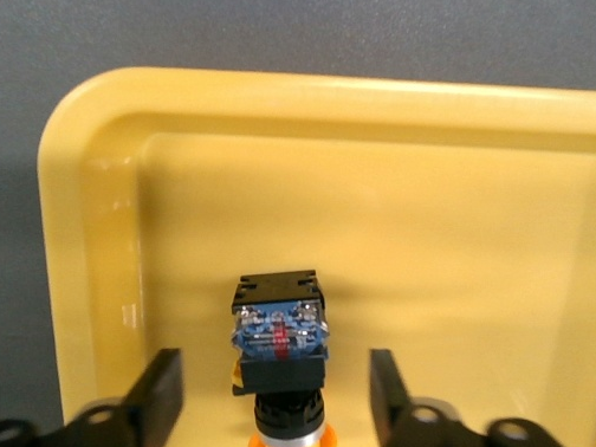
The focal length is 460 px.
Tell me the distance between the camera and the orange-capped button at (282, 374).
around 176 millimeters

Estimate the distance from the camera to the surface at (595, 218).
around 196 millimeters

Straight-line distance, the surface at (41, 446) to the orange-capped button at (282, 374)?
around 87 millimeters

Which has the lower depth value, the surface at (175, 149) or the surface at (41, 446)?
the surface at (41, 446)

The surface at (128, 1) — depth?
around 168 millimeters

